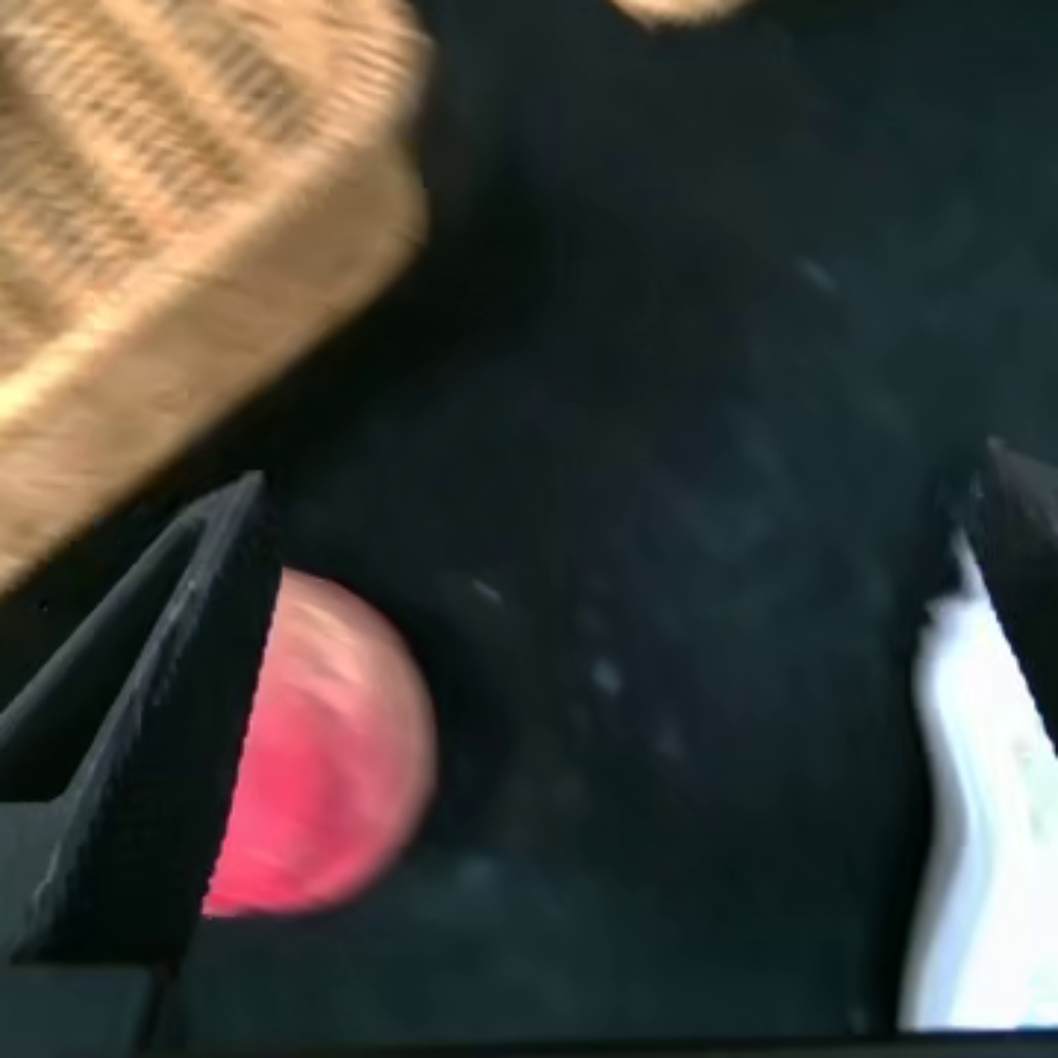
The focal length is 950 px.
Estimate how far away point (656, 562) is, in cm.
23.2
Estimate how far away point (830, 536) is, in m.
0.24
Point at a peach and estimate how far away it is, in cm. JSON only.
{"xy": [307, 786], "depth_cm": 16.0}
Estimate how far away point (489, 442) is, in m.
0.23
